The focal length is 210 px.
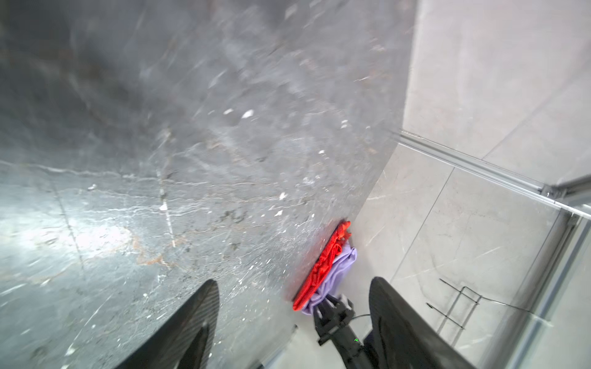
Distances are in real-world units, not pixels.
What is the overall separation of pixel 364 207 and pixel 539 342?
493mm

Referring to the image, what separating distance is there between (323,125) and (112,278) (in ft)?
0.703

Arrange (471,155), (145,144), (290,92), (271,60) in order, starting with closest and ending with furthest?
1. (145,144)
2. (271,60)
3. (290,92)
4. (471,155)

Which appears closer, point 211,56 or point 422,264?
point 211,56

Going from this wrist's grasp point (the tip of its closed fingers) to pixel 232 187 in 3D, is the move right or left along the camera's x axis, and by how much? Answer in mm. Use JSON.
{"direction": "left", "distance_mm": 50}

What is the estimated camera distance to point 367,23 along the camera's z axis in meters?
0.220

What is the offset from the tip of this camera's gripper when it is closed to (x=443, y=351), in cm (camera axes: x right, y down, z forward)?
(4.1, -0.6, -3.7)

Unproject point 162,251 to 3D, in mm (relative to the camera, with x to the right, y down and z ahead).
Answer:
(-91, 49, 142)

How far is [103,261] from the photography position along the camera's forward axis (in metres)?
0.114

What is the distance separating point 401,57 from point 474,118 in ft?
0.943

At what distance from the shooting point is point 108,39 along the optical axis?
79mm

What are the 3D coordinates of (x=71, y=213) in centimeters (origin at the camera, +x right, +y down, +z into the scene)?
(-10.2, 1.6, 9.4)

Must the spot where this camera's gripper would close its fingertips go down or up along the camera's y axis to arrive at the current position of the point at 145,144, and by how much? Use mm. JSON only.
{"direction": "up", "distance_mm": 65}

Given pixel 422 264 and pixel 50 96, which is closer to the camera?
pixel 50 96

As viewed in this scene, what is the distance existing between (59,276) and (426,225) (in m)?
0.785

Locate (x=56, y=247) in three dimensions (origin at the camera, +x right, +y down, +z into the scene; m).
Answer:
(-0.110, 0.031, 0.095)

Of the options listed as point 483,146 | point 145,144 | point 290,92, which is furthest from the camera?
point 483,146

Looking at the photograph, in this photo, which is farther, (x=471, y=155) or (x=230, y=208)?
(x=471, y=155)

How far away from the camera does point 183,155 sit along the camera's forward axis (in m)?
0.124

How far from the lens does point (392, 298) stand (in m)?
0.077

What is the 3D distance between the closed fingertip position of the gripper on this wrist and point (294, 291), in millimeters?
425

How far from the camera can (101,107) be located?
86mm

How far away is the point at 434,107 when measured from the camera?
0.536 metres

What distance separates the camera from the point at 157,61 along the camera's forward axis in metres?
0.094

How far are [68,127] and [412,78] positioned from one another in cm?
57.2

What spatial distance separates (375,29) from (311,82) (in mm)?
122

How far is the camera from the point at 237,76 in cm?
12.8
